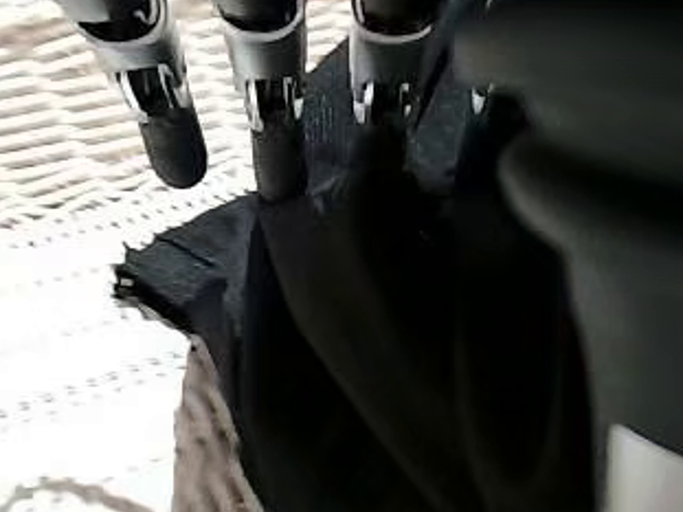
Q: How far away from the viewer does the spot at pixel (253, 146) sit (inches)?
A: 5.9 inches.
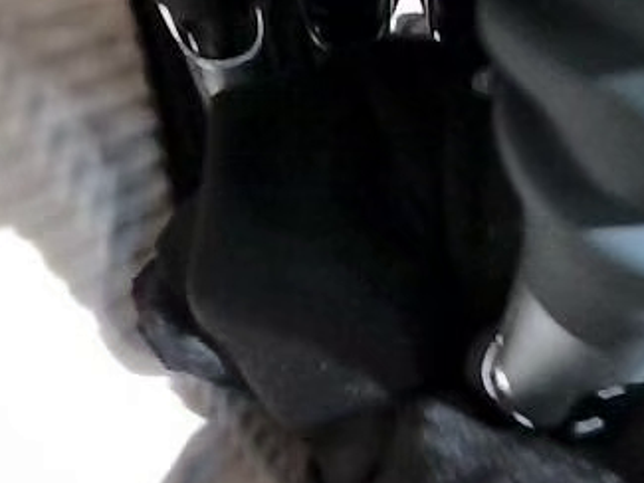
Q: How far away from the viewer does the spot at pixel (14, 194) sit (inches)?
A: 5.6 inches.
